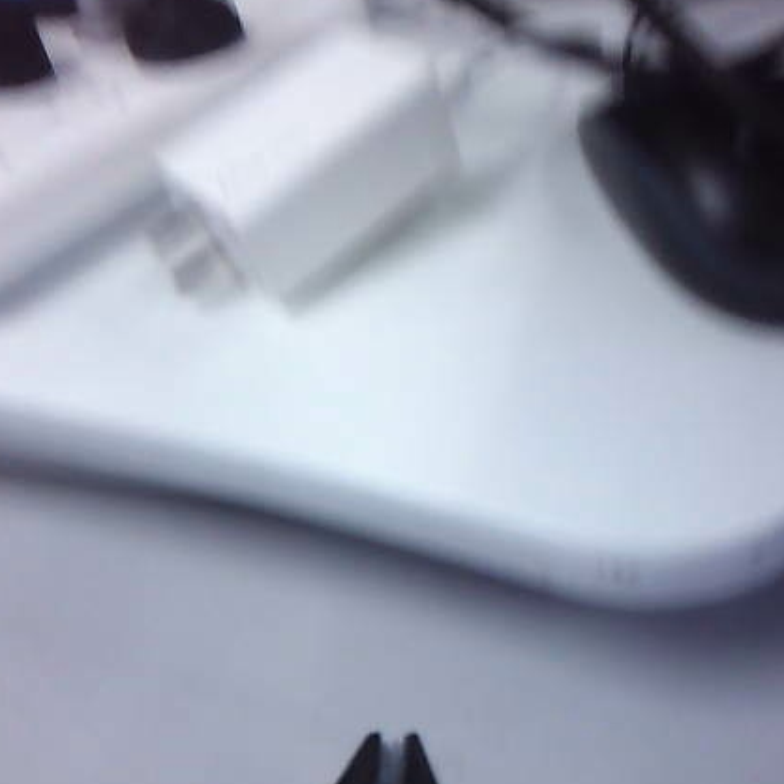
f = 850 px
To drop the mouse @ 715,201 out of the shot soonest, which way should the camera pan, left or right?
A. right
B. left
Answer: B
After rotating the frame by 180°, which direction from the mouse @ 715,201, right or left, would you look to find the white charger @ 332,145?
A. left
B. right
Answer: B
